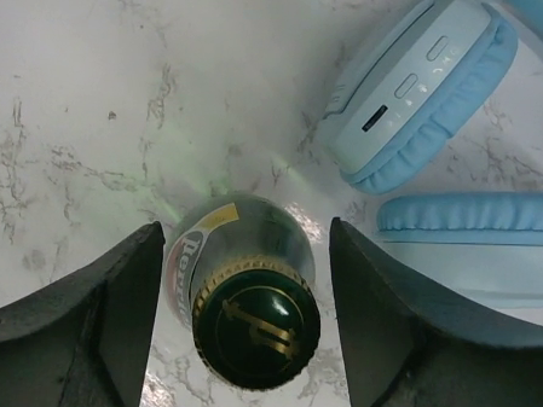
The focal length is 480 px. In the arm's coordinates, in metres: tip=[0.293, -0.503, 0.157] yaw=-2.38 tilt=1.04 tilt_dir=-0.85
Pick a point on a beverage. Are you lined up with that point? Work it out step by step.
Beverage: pixel (250, 306)
Going straight down, the gripper lands at: (234, 243)
Offset right in the image ≈ -0.001 m
Offset up in the image ≈ -0.016 m
Image right, in the arm's axes = (cos(yaw), sin(yaw)) = (cos(-2.38), sin(-2.38)) = (-0.724, -0.690)
Image up, in the arm's axes = (-sin(yaw), cos(yaw)) = (0.690, -0.724)
Move = offset right * image right + offset up * image up = -0.001 * (-0.724, -0.690) + (-0.016) * (0.690, -0.724) = (-0.010, 0.012) m
Target = tip + move = (0.293, -0.503) + (-0.010, 0.012) = (0.283, -0.491) m
Distance to move = sqrt((-0.010)^2 + 0.012^2) = 0.016 m
Lined up (within 0.02 m)? 0.016 < 0.02, so yes
